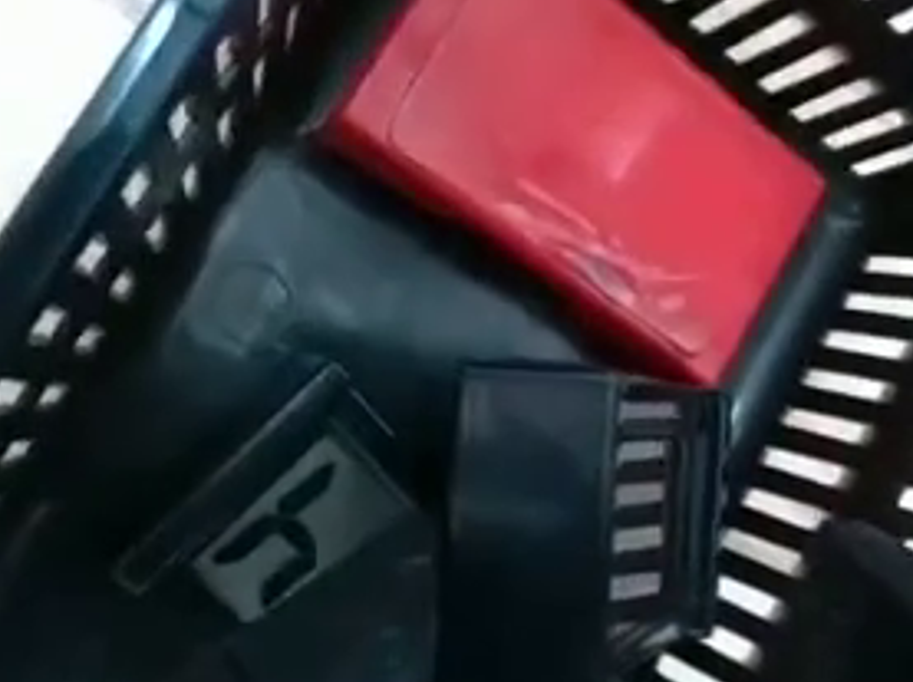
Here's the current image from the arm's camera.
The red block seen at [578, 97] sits 13.5 cm from the camera.
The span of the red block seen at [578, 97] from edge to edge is 3.5 cm.
